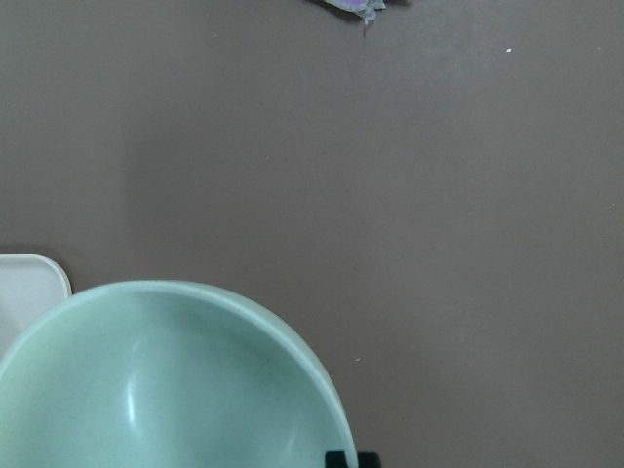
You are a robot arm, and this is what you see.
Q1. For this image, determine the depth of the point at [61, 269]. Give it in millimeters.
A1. It's about 373mm away.

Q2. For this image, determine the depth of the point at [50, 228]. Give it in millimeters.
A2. It's about 382mm away.

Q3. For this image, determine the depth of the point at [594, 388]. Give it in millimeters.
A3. It's about 320mm away.

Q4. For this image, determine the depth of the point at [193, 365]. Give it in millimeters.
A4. It's about 200mm away.

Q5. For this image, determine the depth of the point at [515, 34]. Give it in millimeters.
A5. It's about 327mm away.

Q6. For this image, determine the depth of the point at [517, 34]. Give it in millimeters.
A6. It's about 327mm away.

